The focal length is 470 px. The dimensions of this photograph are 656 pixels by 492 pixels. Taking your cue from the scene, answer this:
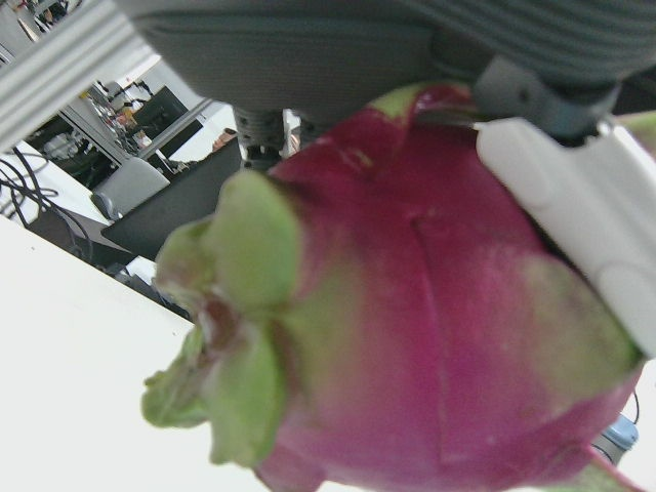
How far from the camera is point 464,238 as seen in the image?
77 mm

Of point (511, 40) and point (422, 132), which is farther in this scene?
point (422, 132)

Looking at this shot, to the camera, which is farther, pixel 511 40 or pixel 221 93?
pixel 221 93

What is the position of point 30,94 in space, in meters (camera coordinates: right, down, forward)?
(-0.332, -0.165, 0.523)

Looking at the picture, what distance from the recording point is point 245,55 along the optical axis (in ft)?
0.267

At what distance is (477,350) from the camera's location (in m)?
0.074

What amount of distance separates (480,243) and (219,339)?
0.047 metres

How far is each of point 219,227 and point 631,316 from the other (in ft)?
0.223

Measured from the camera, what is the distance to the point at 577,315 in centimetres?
7.5

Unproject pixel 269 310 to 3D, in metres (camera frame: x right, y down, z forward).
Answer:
(-0.010, 0.011, 0.078)

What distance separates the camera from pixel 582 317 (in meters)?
0.075

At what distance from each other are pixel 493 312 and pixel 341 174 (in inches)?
1.32

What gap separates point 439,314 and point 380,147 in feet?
0.099

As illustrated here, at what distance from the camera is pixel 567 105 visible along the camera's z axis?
67 mm

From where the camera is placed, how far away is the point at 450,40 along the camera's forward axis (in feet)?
0.246

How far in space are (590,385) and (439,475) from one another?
28 mm

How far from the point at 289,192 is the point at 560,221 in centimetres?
4.4

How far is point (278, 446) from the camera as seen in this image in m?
0.079

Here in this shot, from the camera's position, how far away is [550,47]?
2.52 inches

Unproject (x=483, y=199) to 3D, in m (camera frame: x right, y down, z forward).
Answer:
(0.026, -0.008, 0.081)
